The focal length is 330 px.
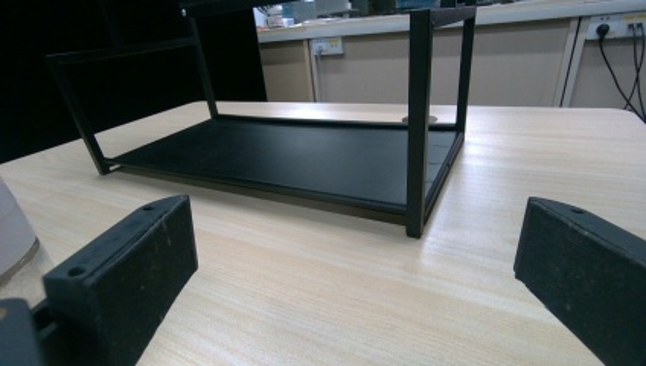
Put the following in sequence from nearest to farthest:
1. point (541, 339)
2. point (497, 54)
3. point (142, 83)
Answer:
point (541, 339) < point (142, 83) < point (497, 54)

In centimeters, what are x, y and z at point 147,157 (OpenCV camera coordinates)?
(-14.2, -2.0, 26.7)

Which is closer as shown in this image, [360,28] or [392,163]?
[392,163]

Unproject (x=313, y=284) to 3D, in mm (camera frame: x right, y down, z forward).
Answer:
(-4, 40, 130)

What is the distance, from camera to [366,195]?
0.172 metres

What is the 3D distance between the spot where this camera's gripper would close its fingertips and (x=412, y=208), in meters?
0.042

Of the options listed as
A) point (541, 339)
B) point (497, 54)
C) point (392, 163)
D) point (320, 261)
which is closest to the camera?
point (541, 339)

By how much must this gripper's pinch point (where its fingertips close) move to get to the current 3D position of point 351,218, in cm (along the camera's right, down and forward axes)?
(0.6, 1.2, 5.8)

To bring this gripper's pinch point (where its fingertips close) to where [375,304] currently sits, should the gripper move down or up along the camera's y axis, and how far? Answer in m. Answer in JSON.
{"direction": "down", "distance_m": 0.037}

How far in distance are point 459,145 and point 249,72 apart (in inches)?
30.20

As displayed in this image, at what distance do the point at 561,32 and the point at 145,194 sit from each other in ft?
3.431

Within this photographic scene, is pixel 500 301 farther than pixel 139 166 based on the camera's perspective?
No

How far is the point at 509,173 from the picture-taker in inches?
7.84

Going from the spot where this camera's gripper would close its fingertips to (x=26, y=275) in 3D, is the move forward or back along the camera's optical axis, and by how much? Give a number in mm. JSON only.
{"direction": "back", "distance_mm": 39}

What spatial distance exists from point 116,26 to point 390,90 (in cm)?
99.2

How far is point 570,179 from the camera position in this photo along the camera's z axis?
0.612 ft

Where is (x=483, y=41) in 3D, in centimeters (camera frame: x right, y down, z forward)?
(45.5, -39.9, 93.1)

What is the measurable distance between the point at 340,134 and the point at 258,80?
0.728 m

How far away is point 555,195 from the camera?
0.172 metres

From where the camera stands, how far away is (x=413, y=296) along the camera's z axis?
0.119 meters

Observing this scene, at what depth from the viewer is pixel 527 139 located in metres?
0.245

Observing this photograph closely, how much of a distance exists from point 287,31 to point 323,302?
1187mm

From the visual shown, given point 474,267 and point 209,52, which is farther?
point 209,52

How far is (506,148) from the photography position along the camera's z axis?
0.764ft

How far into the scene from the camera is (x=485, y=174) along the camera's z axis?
201 millimetres

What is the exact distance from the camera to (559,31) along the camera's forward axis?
850mm

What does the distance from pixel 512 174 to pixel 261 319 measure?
16.6cm
